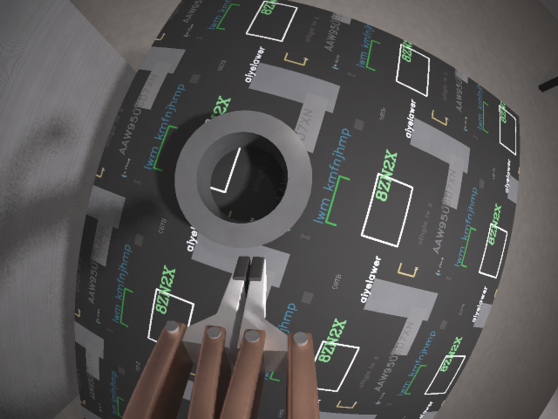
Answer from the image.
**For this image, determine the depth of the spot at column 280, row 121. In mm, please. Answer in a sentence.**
Looking through the camera, the spot at column 280, row 121 is about 200 mm away.

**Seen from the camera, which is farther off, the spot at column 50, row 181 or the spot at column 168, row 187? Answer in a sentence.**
Of the spot at column 50, row 181 and the spot at column 168, row 187, the more distant from the viewpoint is the spot at column 50, row 181.

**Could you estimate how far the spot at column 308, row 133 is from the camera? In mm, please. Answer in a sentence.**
Looking through the camera, the spot at column 308, row 133 is about 249 mm away.

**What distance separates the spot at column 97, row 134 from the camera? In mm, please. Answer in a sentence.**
From the lens, the spot at column 97, row 134 is about 550 mm away.

